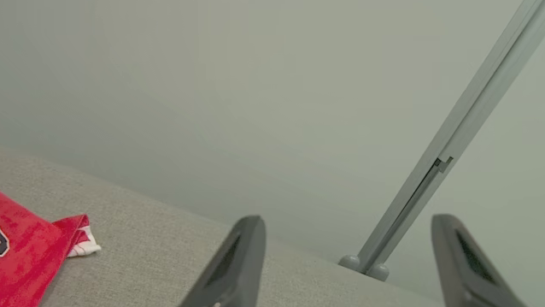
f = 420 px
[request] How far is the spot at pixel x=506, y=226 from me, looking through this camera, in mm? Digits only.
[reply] 788
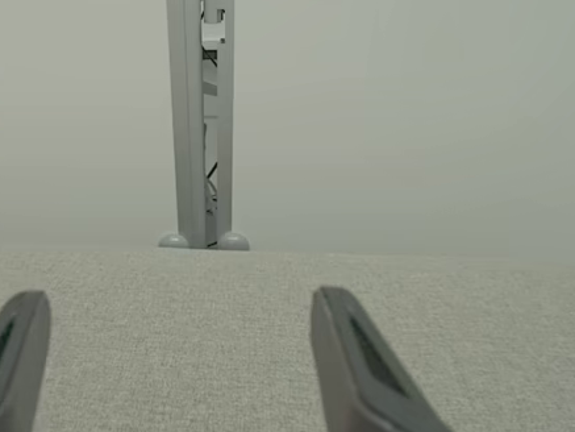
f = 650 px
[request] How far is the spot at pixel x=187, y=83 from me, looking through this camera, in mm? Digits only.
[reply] 729
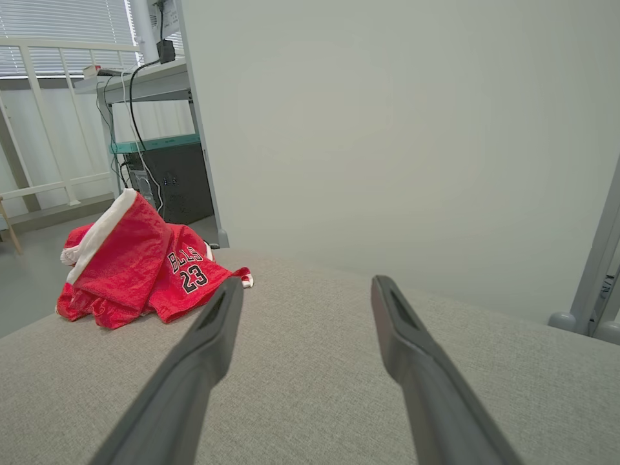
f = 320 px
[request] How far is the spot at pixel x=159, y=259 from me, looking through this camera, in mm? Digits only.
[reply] 397
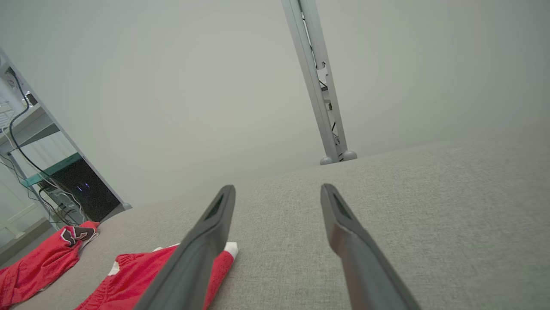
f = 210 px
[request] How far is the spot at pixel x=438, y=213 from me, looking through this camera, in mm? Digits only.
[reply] 201
